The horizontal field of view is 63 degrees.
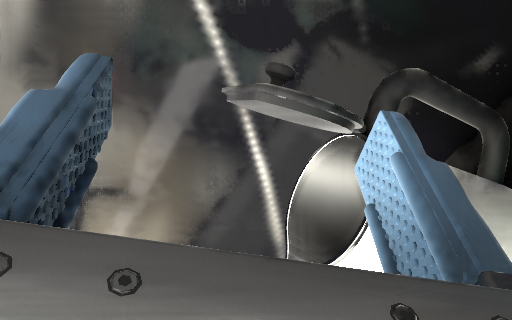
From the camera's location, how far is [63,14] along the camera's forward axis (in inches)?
15.11

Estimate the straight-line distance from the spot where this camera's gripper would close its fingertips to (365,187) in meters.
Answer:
0.051

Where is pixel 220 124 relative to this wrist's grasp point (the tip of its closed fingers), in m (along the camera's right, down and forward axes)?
(-0.036, -0.024, 0.313)

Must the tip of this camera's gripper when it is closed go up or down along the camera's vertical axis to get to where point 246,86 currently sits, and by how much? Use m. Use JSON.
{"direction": "up", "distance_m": 0.034}

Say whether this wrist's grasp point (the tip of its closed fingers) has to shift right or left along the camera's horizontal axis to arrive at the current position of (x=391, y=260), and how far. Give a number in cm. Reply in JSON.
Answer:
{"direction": "right", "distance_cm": 4.4}

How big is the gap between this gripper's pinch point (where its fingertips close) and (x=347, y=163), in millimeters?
264

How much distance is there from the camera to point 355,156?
39.1 cm

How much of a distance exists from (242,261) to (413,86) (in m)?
0.314

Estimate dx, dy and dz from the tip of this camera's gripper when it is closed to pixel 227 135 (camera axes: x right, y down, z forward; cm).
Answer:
(-2.8, -1.2, 32.2)

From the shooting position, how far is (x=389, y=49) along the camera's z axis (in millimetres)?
434

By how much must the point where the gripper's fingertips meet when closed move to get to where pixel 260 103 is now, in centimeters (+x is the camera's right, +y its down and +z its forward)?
(0.7, -2.3, 13.2)

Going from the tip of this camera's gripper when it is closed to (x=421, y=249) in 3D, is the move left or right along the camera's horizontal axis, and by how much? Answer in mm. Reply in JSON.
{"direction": "right", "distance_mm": 47}

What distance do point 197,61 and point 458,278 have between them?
0.368 metres

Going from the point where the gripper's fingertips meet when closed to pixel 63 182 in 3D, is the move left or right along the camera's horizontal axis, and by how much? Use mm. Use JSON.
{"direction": "left", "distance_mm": 46}

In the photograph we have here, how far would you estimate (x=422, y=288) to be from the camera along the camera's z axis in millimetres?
71

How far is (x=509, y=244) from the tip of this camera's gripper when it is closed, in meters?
0.274

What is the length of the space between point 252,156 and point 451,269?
1.329 ft

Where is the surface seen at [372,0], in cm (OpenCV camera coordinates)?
(11.3, -15.5, 40.4)

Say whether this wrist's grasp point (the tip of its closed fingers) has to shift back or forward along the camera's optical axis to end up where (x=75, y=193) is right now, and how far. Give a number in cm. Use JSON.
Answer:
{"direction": "back", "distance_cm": 3.7}

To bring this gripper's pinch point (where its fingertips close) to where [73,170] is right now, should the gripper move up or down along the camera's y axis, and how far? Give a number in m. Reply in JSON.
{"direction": "down", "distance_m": 0.018}
